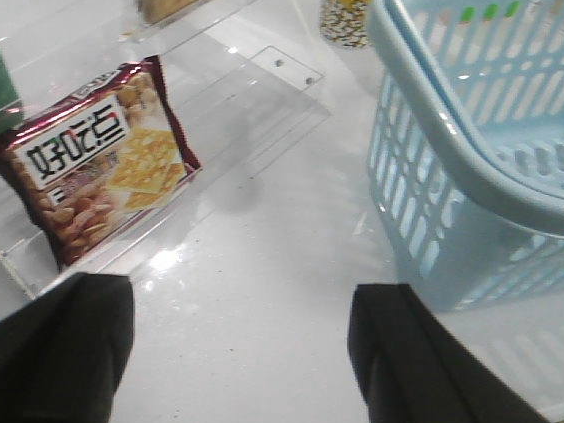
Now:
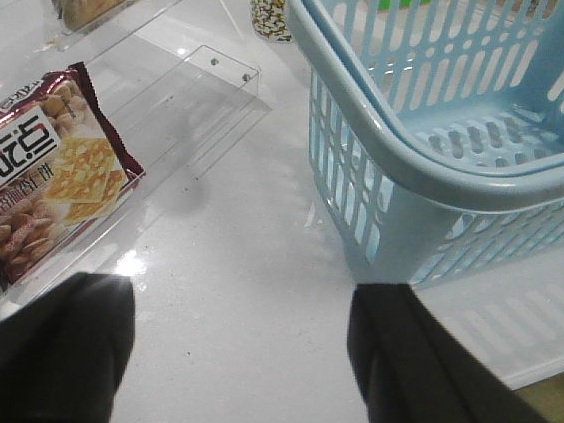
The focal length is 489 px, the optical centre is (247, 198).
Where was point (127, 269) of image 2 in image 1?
[177, 261]
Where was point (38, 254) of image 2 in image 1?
[95, 239]
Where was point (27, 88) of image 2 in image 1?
[104, 77]
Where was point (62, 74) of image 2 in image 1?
[138, 66]
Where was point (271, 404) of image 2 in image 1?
[311, 410]
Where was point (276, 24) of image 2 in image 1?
[344, 29]
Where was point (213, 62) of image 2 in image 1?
[278, 63]
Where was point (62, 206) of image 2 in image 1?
[123, 194]
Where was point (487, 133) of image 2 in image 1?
[556, 155]
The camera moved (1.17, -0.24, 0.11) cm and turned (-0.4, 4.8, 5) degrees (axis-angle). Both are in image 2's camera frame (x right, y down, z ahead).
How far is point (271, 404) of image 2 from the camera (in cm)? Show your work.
Same point in image 1: (311, 410)
Lens distortion: small
Without the rotation = (311, 410) rotated by (0.4, -4.8, -5) degrees = (287, 400)
Shift in x = 287 - 271 = 16 px
Pixels from centre = 287 - 247 = 40 px
Depth = (focal length * move right - pixels from centre * move ahead) / shift = (489 * 1.17 - 40 * 0.11) / 16 = (572.13 - 4.4) / 16 = 567.73 / 16 = 35.5 cm
